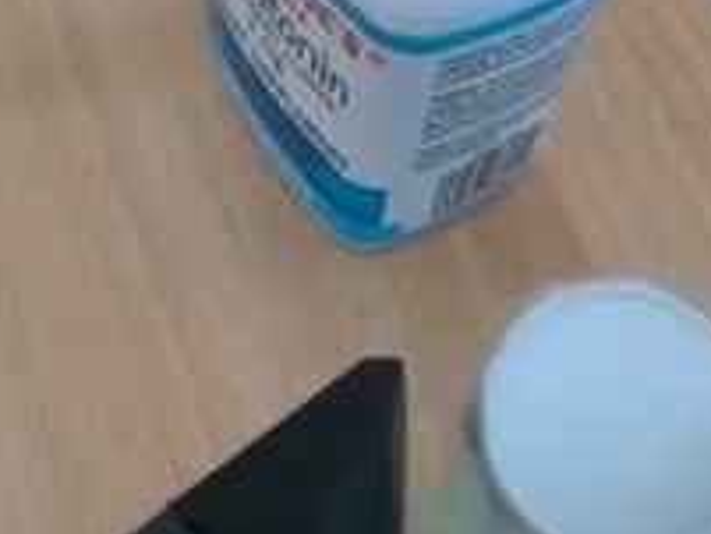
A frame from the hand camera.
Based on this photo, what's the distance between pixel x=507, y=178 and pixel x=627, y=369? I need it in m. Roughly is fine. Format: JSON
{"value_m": 0.08}
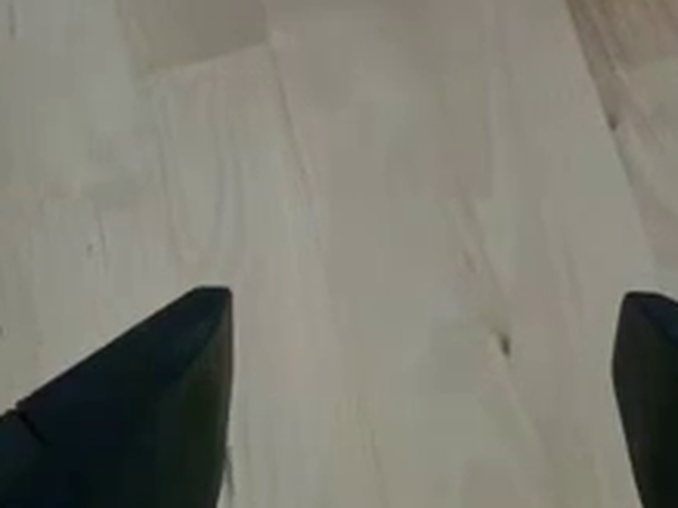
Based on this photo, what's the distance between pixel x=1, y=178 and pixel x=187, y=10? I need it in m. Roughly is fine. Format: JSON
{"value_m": 0.08}
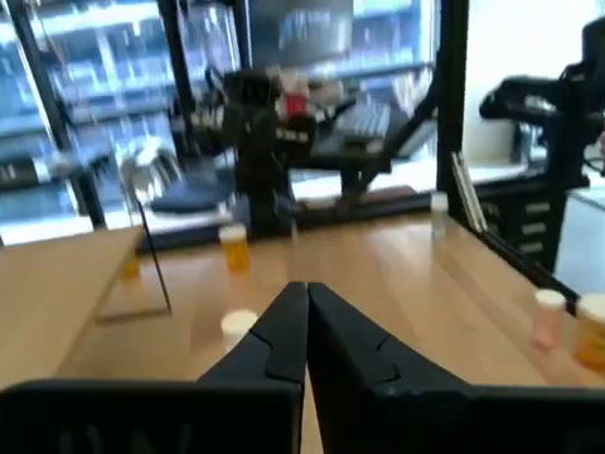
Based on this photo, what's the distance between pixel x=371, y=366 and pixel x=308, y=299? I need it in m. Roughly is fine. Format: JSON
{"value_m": 0.03}
